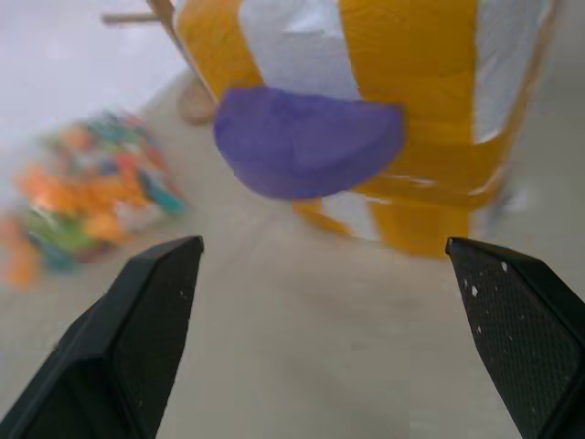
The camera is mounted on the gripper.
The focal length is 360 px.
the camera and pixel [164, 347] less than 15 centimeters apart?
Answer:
yes
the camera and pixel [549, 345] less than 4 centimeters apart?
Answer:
no
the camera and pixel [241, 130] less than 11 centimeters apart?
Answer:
no
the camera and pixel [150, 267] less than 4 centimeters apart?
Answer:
no
